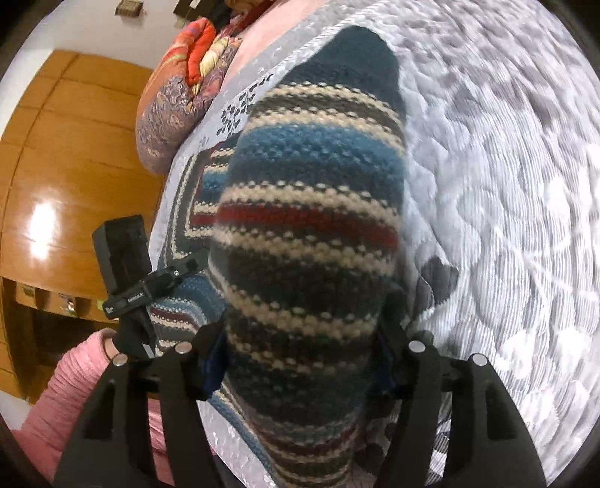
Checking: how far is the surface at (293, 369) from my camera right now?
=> That's 7.7 centimeters.
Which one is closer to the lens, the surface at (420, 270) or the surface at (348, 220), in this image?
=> Looks like the surface at (348, 220).
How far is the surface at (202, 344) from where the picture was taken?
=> It's roughly 8.0 centimeters from the lens.
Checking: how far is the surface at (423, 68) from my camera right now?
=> Approximately 12.1 centimeters.
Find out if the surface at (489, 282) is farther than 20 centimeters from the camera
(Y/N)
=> N
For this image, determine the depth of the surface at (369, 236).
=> The surface at (369, 236) sits about 8.0 centimeters away.
